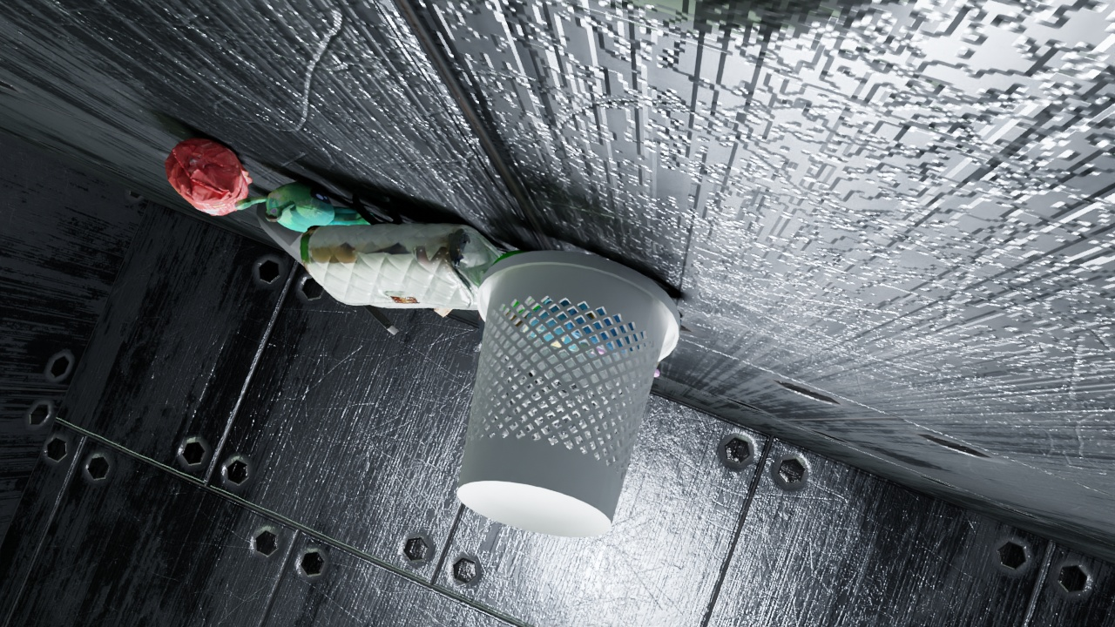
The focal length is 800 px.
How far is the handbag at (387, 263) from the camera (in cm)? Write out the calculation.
Edge pixels: (299, 256), (501, 256)
Actual size ≈ 21.5 cm
Size in pixels = 501 - 299 = 202 px
Distance from the camera = focal length * actual size / size in pixels = 800 * 21.5 / 202 = 85.1 cm
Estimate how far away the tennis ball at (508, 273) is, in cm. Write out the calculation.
Edge pixels: (483, 316), (554, 252)
Actual size ≈ 9.7 cm
Size in pixels = sqrt((554 - 483)^2 + (316 - 252)^2) = 96 px
Distance from the camera = focal length * actual size / size in pixels = 800 * 9.7 / 96 = 80.8 cm
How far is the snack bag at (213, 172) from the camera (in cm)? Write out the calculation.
Edge pixels: (171, 150), (236, 209)
Actual size ≈ 10.3 cm
Size in pixels = sqrt((236 - 171)^2 + (209 - 150)^2) = 88 px
Distance from the camera = focal length * actual size / size in pixels = 800 * 10.3 / 88 = 93.6 cm
